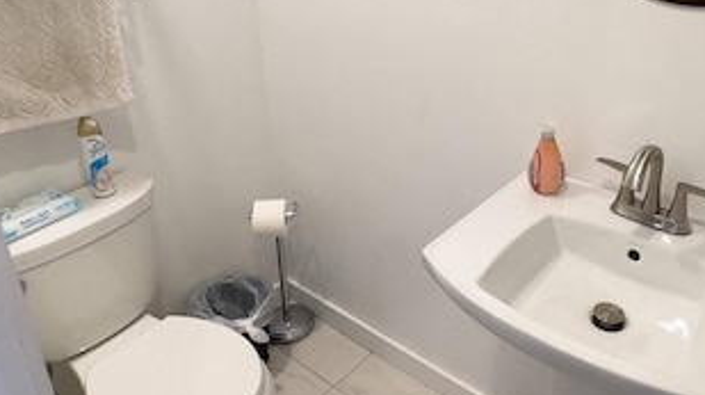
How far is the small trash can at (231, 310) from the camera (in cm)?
192.2
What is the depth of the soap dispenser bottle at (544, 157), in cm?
121.8
